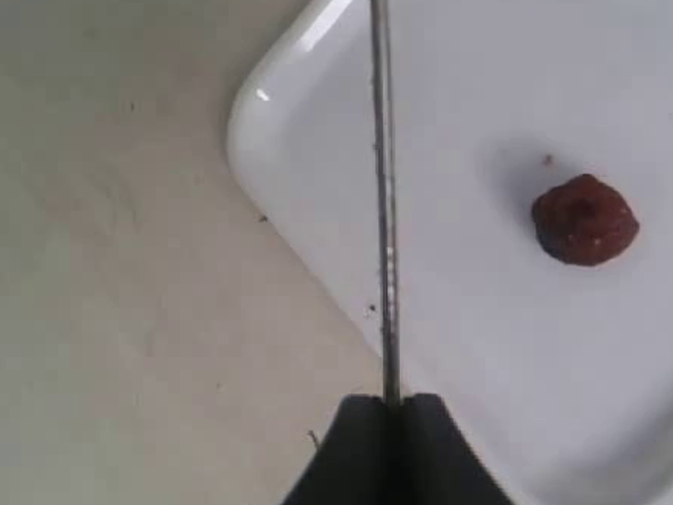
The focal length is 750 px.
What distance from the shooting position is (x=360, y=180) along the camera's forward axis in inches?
9.84

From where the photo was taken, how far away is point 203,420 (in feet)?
0.864

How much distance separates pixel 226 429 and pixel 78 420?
0.068 metres

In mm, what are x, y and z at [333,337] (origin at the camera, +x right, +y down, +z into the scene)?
(-1, 28, 244)

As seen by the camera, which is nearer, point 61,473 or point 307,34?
point 307,34

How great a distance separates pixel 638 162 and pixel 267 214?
0.405 feet

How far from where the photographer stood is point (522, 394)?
0.689 ft

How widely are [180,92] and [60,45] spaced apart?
0.253 feet

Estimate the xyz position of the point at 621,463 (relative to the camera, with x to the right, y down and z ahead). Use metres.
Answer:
(0.074, 0.055, 0.194)

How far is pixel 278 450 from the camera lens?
0.247 metres

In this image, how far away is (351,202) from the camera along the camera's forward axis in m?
0.250

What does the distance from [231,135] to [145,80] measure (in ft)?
0.189

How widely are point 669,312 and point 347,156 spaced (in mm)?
114

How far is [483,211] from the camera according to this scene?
0.226 meters

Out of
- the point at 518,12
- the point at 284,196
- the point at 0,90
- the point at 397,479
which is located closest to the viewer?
the point at 397,479

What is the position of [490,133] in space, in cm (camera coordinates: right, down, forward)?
(4.8, -3.7, 23.0)

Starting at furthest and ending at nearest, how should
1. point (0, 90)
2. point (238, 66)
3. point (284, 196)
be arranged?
point (0, 90), point (238, 66), point (284, 196)

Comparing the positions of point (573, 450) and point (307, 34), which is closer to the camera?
point (573, 450)

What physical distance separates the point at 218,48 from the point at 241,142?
4.5 cm

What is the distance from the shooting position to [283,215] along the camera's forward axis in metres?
0.261

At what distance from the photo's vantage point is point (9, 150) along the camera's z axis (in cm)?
34.0

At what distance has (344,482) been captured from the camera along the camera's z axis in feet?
0.293
